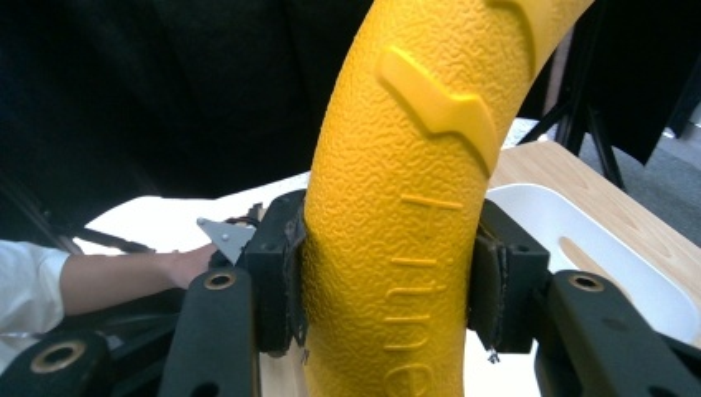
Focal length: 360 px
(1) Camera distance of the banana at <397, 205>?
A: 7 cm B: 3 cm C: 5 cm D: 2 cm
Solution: A: 7 cm
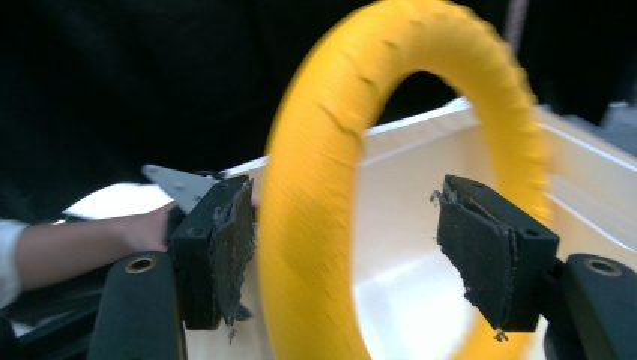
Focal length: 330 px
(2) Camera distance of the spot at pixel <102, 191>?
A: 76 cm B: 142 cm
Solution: B: 142 cm
